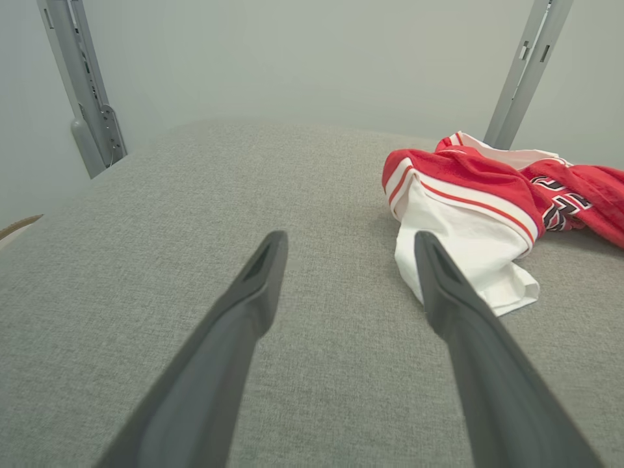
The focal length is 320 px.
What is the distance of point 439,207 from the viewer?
0.756ft

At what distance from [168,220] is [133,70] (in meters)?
0.692

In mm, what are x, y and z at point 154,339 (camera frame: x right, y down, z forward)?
(-96, 65, 204)

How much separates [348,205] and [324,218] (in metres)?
0.033

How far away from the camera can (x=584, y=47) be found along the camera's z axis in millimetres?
596

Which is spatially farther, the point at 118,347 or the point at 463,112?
the point at 463,112

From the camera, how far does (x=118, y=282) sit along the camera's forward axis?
9.19 inches

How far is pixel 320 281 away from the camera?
0.236m

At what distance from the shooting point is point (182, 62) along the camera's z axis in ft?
2.458

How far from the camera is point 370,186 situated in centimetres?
33.3

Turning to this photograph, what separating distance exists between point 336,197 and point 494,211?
144 mm

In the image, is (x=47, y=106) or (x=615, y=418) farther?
(x=47, y=106)

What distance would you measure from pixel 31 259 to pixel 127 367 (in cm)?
13.8

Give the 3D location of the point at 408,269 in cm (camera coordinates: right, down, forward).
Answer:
(7.0, 2.6, 22.7)

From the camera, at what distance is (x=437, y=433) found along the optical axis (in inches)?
6.72

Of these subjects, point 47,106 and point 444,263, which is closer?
point 444,263

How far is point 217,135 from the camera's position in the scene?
43.9 centimetres

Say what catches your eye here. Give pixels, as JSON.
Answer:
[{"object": "white sleeve", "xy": [464, 260]}]
